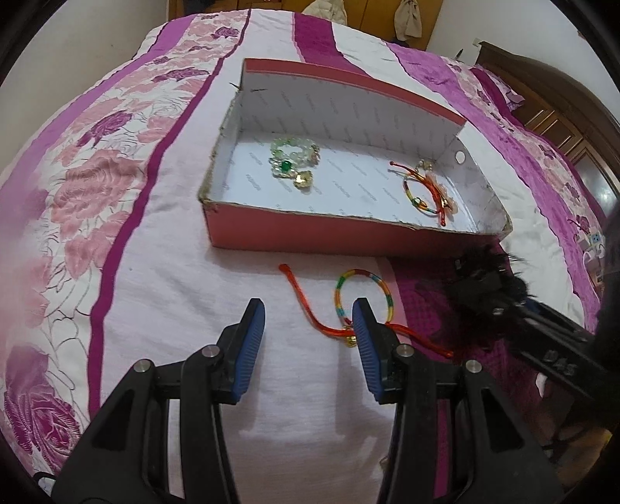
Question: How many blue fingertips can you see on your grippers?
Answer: Two blue fingertips

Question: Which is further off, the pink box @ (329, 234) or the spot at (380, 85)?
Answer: spot at (380, 85)

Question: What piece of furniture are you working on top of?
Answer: Bed

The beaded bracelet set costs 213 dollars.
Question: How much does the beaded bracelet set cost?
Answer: The beaded bracelet set costs 213 dollars.

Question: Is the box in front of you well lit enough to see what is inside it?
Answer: Yes, the light is good enough to see the items inside it clearly.

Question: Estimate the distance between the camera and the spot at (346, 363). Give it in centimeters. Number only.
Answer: 12.9

